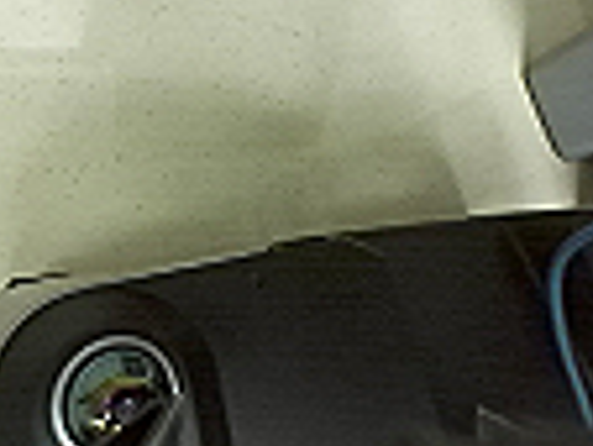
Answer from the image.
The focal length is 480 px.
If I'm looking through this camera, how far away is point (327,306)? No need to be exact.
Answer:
27 centimetres
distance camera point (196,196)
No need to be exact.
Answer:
55 centimetres
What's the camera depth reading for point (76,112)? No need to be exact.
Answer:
50 centimetres
